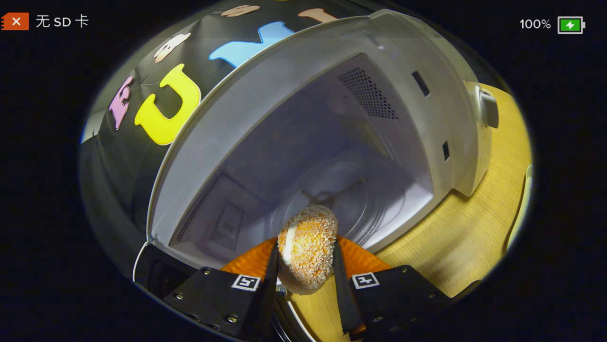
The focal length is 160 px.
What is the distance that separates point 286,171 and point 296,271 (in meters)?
0.271

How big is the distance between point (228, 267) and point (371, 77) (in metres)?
0.172

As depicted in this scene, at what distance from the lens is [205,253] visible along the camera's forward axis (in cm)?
14.9

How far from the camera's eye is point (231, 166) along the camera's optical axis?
0.318 m

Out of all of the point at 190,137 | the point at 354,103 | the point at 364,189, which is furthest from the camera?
the point at 364,189

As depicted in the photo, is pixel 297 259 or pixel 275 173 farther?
pixel 275 173

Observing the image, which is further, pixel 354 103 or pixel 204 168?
pixel 354 103

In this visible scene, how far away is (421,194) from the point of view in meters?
0.140

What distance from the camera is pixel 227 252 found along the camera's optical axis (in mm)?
193

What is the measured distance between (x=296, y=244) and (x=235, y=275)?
0.060m

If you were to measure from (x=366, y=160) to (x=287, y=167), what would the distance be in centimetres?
17.6

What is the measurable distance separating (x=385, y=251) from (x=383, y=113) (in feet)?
0.625

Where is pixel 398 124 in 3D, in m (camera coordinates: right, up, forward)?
(0.076, 0.046, 0.101)

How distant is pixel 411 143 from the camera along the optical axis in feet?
0.343

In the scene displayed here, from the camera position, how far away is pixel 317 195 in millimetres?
279

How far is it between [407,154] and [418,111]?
64mm

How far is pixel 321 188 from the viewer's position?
0.284 m

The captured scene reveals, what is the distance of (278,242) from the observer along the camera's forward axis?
0.398 feet

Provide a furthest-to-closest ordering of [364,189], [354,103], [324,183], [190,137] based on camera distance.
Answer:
1. [324,183]
2. [364,189]
3. [354,103]
4. [190,137]

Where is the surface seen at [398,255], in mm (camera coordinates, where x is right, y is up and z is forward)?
(122, -120, 145)

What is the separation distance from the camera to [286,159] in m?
0.331

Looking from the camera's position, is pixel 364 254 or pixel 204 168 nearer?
pixel 204 168

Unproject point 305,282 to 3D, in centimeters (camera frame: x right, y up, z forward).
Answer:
(0.0, -9.6, 9.2)
